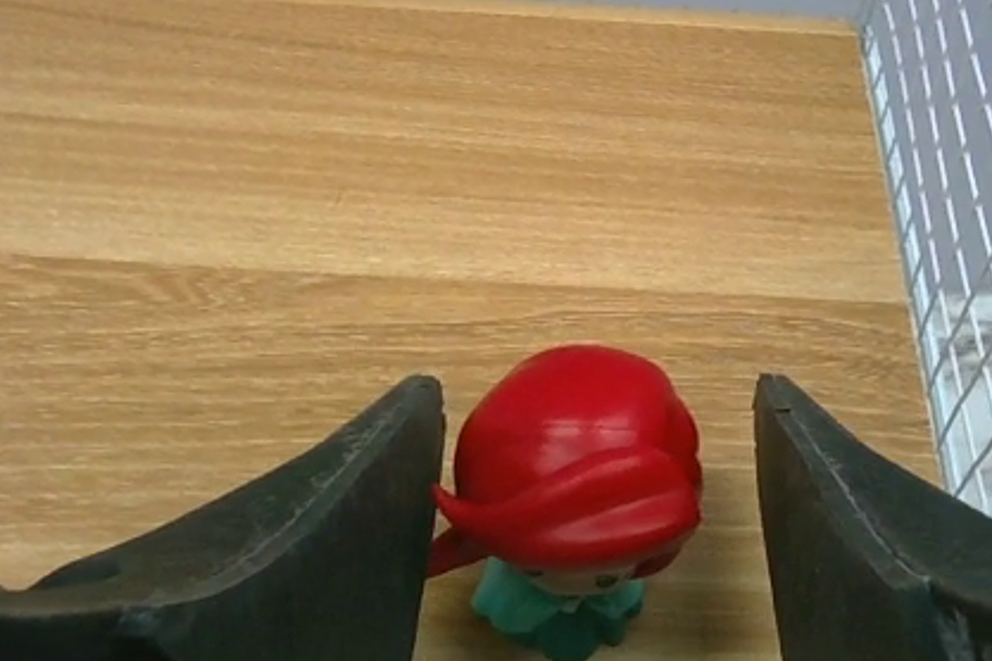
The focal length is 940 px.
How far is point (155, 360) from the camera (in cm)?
17.4
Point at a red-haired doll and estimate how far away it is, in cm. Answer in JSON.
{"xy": [576, 471], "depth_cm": 11.3}
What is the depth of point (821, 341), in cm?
18.8
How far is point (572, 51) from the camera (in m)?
0.237
